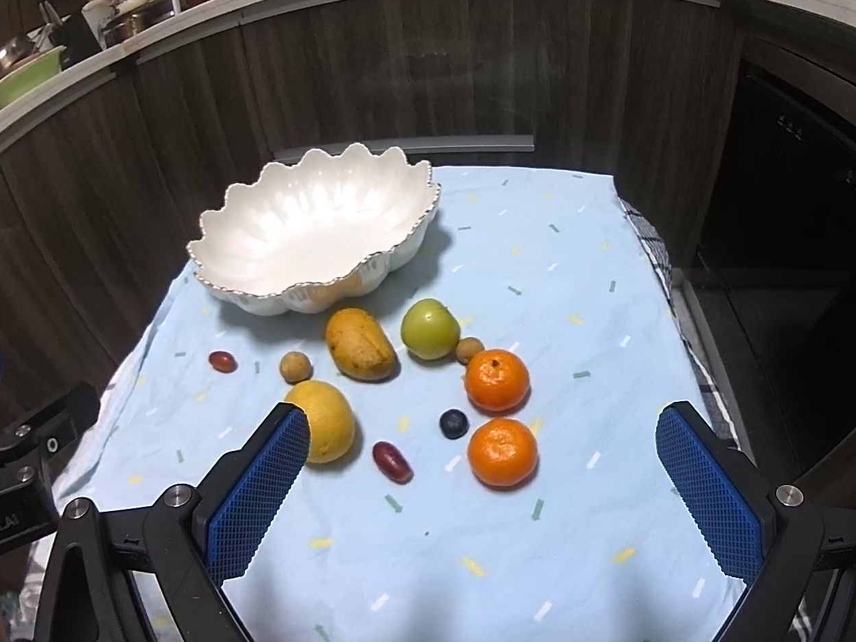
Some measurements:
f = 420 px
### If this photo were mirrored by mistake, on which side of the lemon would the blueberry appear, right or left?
left

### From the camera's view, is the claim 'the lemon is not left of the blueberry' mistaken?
yes

